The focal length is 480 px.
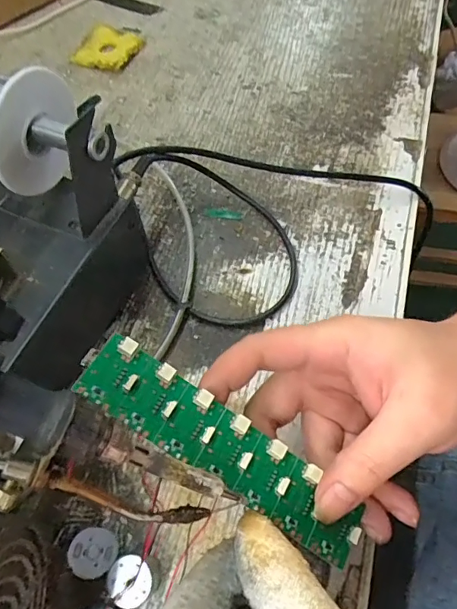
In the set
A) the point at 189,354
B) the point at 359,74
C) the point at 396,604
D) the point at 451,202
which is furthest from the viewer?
the point at 451,202

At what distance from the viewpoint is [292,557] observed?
172 millimetres

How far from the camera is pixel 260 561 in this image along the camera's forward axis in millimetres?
170

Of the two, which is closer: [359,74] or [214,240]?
[214,240]

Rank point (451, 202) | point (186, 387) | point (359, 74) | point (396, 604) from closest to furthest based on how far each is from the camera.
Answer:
1. point (186, 387)
2. point (396, 604)
3. point (359, 74)
4. point (451, 202)

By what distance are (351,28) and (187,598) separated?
49.5cm

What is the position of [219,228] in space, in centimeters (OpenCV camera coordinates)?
(-0.7, -5.7, 35.9)

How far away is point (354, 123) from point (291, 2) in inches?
6.99

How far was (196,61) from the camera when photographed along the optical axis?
45.2cm

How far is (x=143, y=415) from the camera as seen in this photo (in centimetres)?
20.1

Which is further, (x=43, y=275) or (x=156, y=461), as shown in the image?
(x=43, y=275)

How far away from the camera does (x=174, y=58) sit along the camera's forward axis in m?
0.46

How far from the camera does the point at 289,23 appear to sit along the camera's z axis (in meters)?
0.47

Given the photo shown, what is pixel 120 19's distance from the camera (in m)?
0.48

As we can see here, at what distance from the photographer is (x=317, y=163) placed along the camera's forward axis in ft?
1.27

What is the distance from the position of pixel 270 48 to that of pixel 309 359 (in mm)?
358

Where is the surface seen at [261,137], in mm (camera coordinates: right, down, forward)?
(28, -141, 403)

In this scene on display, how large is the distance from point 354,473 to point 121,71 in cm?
40.7

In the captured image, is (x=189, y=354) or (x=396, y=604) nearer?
(x=189, y=354)

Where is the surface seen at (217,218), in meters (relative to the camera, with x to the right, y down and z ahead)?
(-0.008, -0.065, 0.363)

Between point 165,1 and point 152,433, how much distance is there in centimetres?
47.4

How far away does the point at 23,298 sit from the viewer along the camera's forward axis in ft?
0.83

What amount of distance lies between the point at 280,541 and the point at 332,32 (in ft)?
1.52
